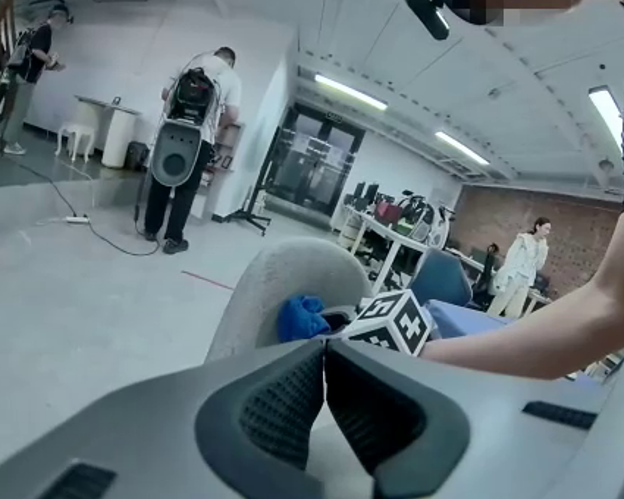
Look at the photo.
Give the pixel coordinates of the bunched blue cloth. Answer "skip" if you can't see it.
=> (304, 317)
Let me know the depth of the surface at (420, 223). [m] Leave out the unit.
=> 2.10
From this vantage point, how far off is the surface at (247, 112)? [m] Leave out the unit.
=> 2.60
